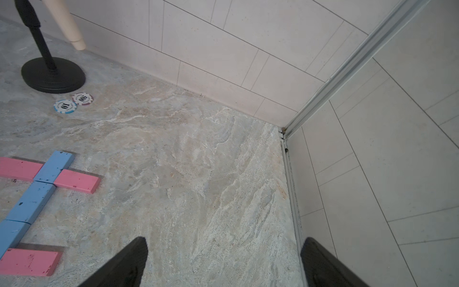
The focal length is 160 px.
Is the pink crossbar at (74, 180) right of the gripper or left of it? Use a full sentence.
From the hand's current position, the pink crossbar at (74, 180) is to the left.
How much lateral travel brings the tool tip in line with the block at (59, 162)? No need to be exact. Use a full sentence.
The arm's lateral step to align the jaws with the block at (59, 162) is 314 millimeters left.
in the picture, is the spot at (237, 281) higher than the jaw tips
No.
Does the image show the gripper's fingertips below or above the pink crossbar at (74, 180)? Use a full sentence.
In the image, the gripper's fingertips are below the pink crossbar at (74, 180).
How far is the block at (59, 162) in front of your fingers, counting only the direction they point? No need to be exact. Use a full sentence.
To be level with the block at (59, 162), the gripper must still advance 202 millimeters.
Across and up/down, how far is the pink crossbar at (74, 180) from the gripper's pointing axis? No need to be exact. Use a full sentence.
The sideways and vertical offset from the gripper's axis to the pink crossbar at (74, 180) is 278 millimeters left and 91 millimeters down.
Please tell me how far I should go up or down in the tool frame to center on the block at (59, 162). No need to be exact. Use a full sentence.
The TCP, moving up or down in the gripper's frame to center on the block at (59, 162), needs to go 66 millimeters down.
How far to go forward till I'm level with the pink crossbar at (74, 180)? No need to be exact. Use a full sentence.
Counting only the direction the gripper points, the pink crossbar at (74, 180) is ahead of the jaw tips by 180 millimeters.
